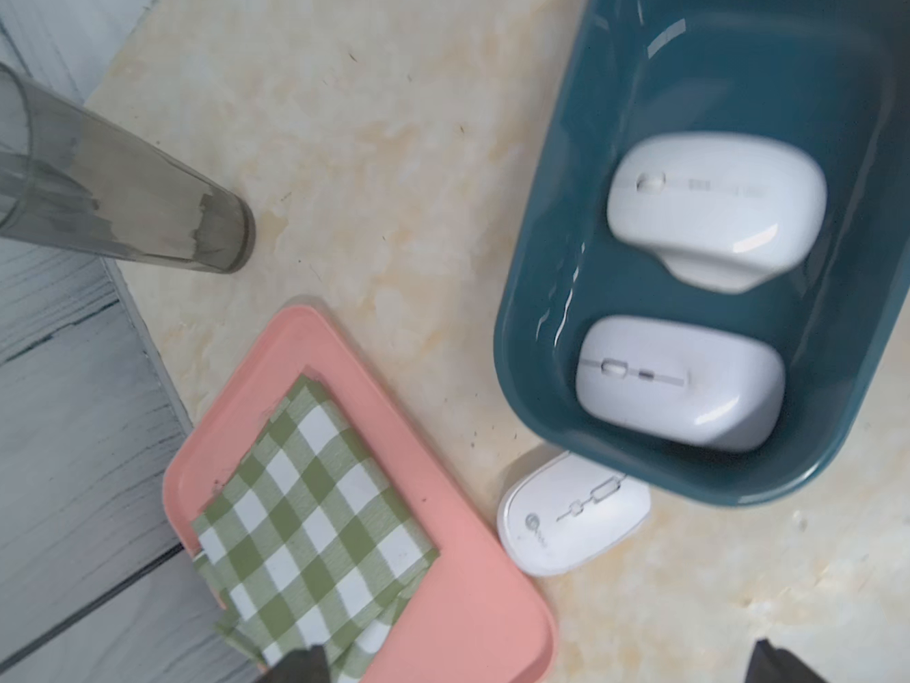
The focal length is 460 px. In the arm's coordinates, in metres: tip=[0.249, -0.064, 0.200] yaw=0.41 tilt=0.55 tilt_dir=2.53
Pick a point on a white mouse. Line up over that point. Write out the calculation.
White mouse: pixel (720, 200)
Spot straight below the gripper: (613, 492)
Gap right in the image ≈ 0.054 m
Gap up in the image ≈ 0.140 m
Image right, in the arm's axes = (cos(yaw), sin(yaw)) = (cos(0.41), sin(0.41)) = (0.917, 0.399)
Image up, in the arm's axes = (-sin(yaw), cos(yaw)) = (-0.399, 0.917)
Move = gap right · image right + gap up · image up = 0.054 · (0.917, 0.399) + 0.140 · (-0.399, 0.917) = (-0.006, 0.150) m
New position = tip + move = (0.249, -0.064) + (-0.006, 0.150) = (0.243, 0.086) m
Distance to move = √((-0.006)² + 0.150²) = 0.150 m
Lined up to begin with (within 0.02 m)? 0.150 ≥ 0.02, so no
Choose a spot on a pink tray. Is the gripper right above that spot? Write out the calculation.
Pink tray: pixel (474, 639)
Spot straight below the gripper: (613, 492)
Gap right in the image ≈ -0.094 m
Gap up in the image ≈ -0.101 m
Image right, in the arm's axes = (cos(yaw), sin(yaw)) = (cos(0.41), sin(0.41)) = (0.917, 0.399)
Image up, in the arm's axes = (-sin(yaw), cos(yaw)) = (-0.399, 0.917)
Move = gap right · image right + gap up · image up = -0.094 · (0.917, 0.399) + (-0.101) · (-0.399, 0.917) = (-0.046, -0.130) m
New position = tip + move = (0.249, -0.064) + (-0.046, -0.130) = (0.203, -0.194) m
Distance to move = √((-0.046)² + (-0.130)²) = 0.138 m
Lined up (within 0.02 m)? 0.138 ≥ 0.02, so no
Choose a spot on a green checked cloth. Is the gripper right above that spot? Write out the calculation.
Green checked cloth: pixel (318, 553)
Spot straight below the gripper: (613, 492)
Gap right in the image ≈ -0.201 m
Gap up in the image ≈ -0.052 m
Image right, in the arm's axes = (cos(yaw), sin(yaw)) = (cos(0.41), sin(0.41)) = (0.917, 0.399)
Image up, in the arm's axes = (-sin(yaw), cos(yaw)) = (-0.399, 0.917)
Move = gap right · image right + gap up · image up = -0.201 · (0.917, 0.399) + (-0.052) · (-0.399, 0.917) = (-0.164, -0.128) m
New position = tip + move = (0.249, -0.064) + (-0.164, -0.128) = (0.085, -0.192) m
Distance to move = √((-0.164)² + (-0.128)²) = 0.208 m
Lined up (within 0.02 m)? 0.208 ≥ 0.02, so no
